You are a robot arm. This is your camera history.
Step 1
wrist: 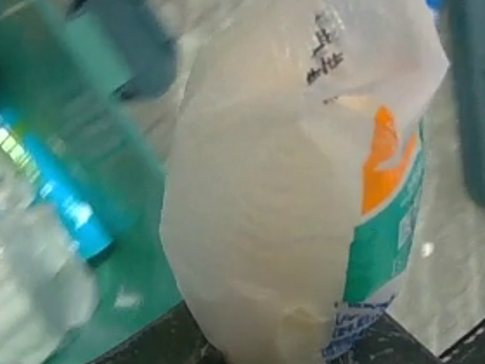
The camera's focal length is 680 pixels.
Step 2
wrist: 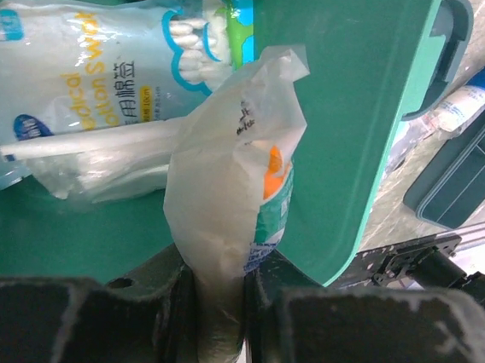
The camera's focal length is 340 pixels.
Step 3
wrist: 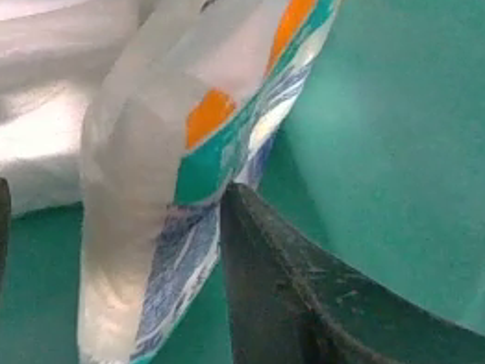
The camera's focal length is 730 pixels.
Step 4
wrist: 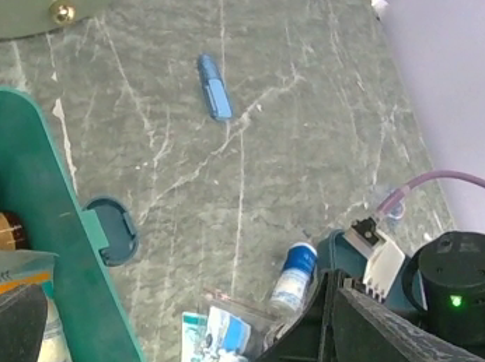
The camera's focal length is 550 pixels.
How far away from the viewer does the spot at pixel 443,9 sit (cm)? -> about 95.7 cm
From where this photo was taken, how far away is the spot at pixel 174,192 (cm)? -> about 55.7 cm
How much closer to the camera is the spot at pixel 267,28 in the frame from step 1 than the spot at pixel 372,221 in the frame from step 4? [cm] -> 41.1 cm
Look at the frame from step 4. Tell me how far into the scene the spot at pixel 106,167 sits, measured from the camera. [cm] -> about 51.9 cm
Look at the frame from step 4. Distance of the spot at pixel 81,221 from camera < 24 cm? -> no
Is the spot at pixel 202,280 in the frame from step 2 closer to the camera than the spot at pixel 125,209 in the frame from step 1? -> yes
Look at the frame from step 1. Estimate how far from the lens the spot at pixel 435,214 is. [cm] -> about 48.1 cm
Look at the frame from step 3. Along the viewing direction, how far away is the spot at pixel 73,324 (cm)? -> about 17.7 cm
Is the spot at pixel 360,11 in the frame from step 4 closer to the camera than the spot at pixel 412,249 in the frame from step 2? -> no
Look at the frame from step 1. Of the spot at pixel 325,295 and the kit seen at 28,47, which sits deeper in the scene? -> the kit seen at 28,47
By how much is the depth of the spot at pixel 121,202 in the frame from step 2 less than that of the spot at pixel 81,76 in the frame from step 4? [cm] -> 34.8 cm
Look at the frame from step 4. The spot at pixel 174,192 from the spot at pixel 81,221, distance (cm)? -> about 21.7 cm
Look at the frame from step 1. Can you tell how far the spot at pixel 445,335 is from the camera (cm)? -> about 47.7 cm
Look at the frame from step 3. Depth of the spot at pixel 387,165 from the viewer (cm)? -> about 15.8 cm
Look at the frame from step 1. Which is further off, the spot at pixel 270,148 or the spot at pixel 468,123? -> the spot at pixel 468,123
